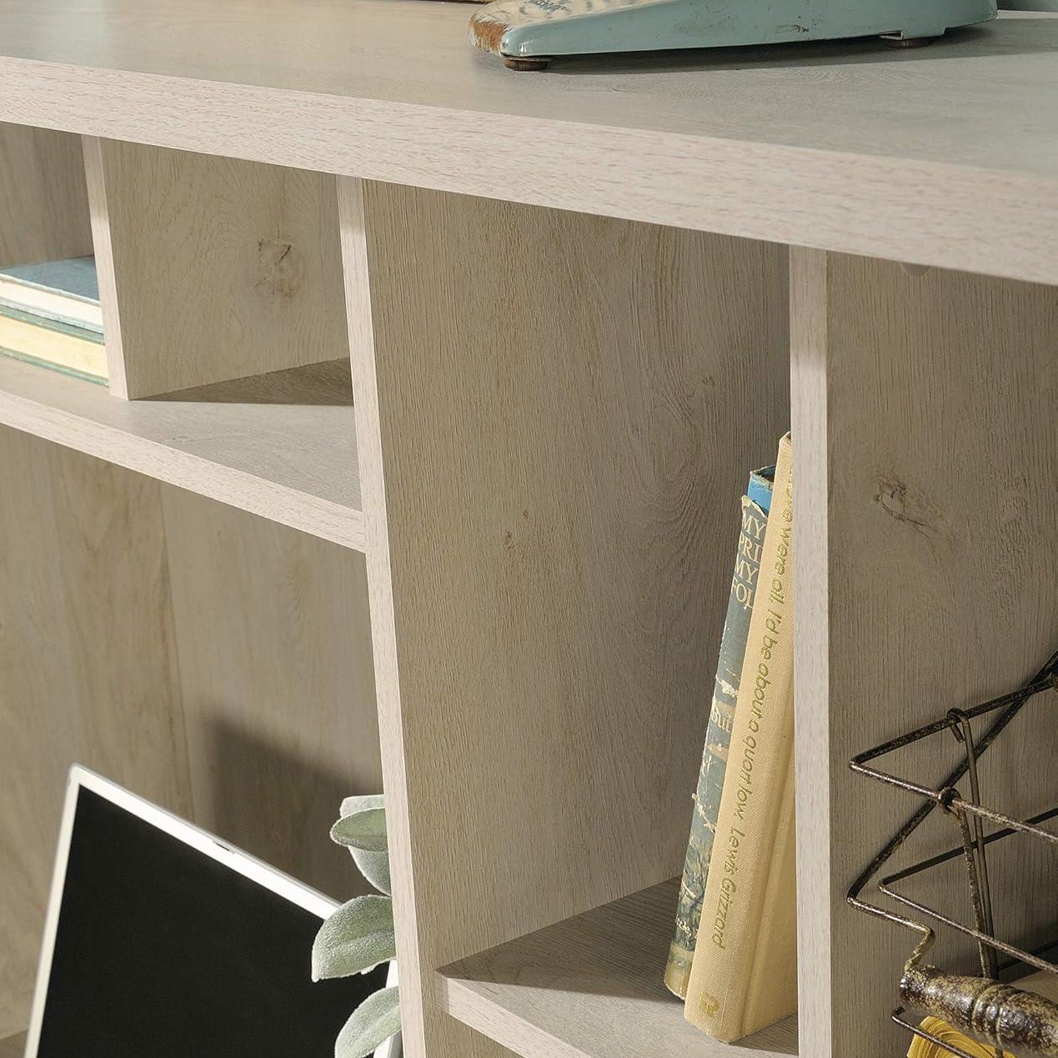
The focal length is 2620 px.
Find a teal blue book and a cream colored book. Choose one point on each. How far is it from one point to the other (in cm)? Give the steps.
Teal blue book: pixel (719, 728), depth ≈ 94.9 cm
Cream colored book: pixel (754, 820), depth ≈ 93.6 cm
Difference in the image plane ≈ 3.4 cm
Depth difference = 94.9 − 93.6 = 1.3 cm
Straight-line distance = √(difference in the image plane² + depth difference²) = √(3.4² + 1.3²) = 3.6 cm
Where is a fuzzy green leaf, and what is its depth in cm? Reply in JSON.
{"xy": [354, 938], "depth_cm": 117.7}
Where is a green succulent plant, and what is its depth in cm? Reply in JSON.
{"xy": [362, 930], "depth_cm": 117.9}
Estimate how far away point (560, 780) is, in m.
1.024
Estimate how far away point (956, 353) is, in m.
0.855
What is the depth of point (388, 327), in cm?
94.9
